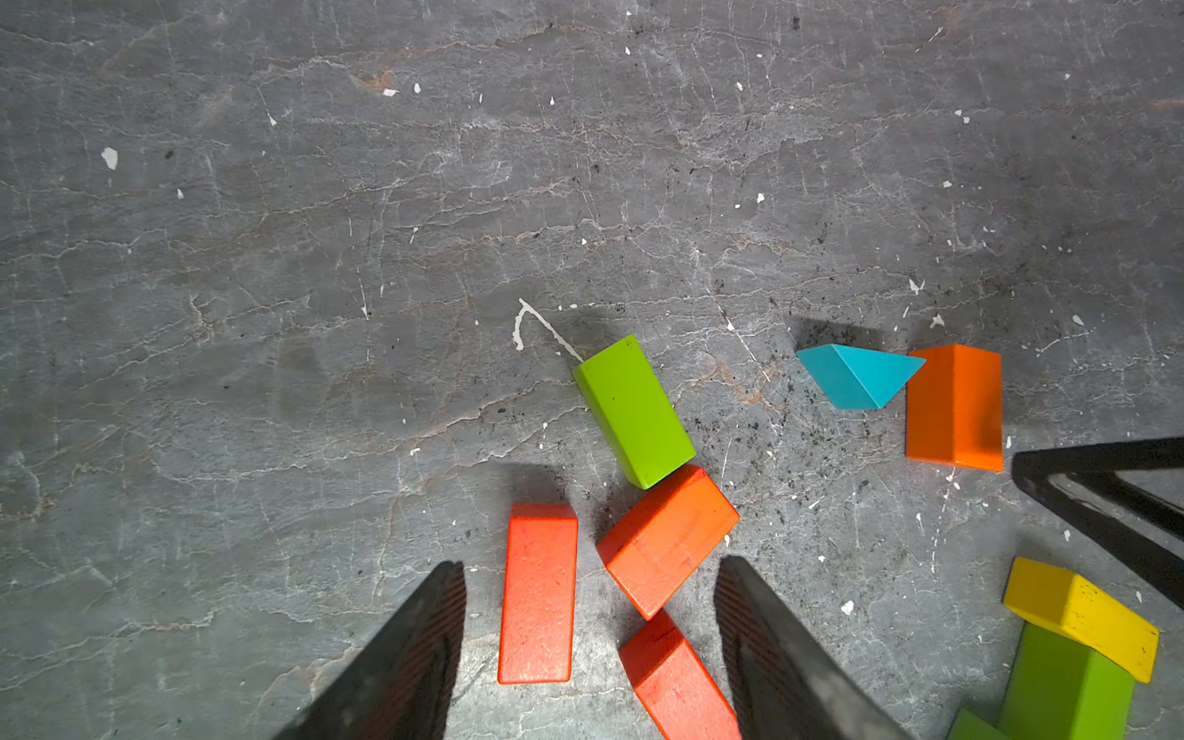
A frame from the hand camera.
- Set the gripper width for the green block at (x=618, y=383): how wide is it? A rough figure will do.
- 3 centimetres
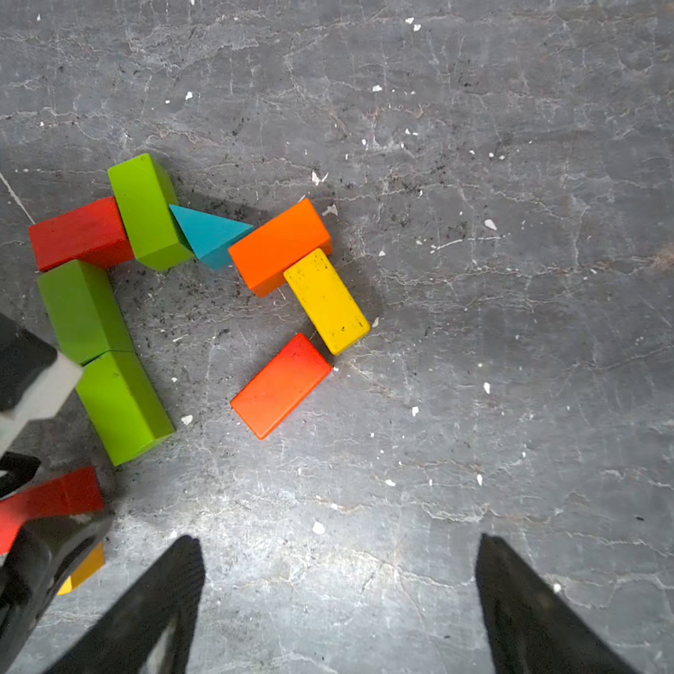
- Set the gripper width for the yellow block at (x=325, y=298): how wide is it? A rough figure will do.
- 3 centimetres
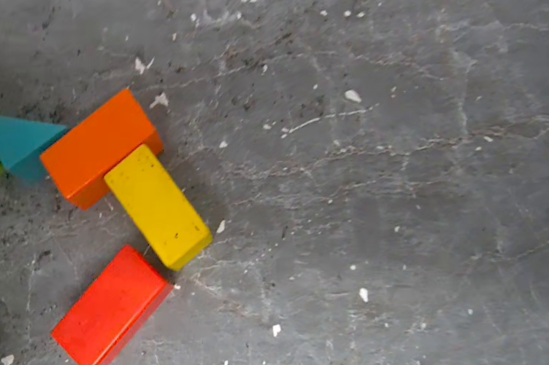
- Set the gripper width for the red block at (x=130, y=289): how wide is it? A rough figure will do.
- 3 centimetres
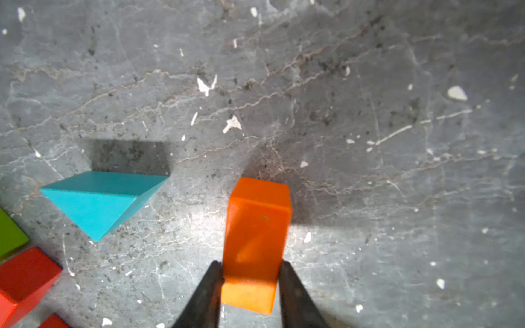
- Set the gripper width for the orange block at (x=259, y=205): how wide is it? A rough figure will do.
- 3 centimetres
